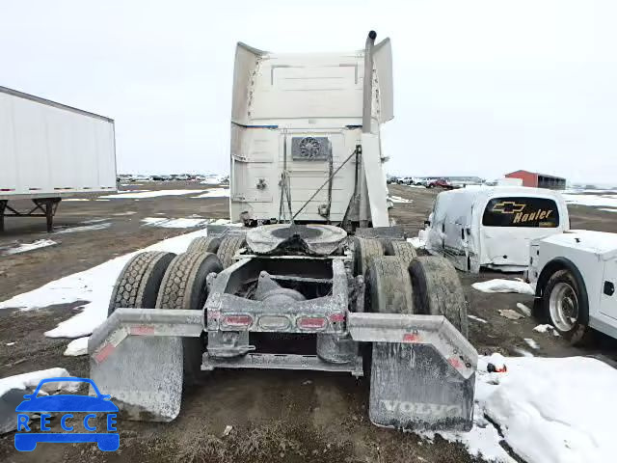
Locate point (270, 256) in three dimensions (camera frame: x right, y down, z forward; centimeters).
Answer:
(-38, 25, 402)

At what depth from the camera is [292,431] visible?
285cm

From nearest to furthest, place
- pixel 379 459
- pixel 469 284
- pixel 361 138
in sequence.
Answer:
pixel 379 459
pixel 361 138
pixel 469 284

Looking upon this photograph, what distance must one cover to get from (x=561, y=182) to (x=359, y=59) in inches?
3074

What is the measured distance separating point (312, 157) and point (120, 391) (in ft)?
13.7

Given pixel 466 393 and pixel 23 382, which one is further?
pixel 23 382

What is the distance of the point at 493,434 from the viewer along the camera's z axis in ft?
9.17

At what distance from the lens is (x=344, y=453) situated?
2.62 metres

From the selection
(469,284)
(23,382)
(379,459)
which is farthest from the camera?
(469,284)

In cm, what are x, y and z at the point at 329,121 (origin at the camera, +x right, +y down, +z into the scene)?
(32, -170, 617)

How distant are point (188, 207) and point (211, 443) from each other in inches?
872

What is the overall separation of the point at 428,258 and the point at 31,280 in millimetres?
7161

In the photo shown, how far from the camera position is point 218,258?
14.2ft

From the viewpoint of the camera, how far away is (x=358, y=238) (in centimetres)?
496

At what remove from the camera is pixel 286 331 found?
2617 mm

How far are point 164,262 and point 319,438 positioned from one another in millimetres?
2037

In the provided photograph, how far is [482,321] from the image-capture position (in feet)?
17.4

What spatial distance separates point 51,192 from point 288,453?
43.9ft

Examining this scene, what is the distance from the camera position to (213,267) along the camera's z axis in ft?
12.5

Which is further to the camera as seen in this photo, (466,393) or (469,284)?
(469,284)

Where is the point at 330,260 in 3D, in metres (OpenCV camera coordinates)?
(0.22, 0.30, 4.04)

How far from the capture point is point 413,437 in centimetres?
278

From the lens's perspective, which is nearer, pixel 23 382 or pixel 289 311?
pixel 289 311
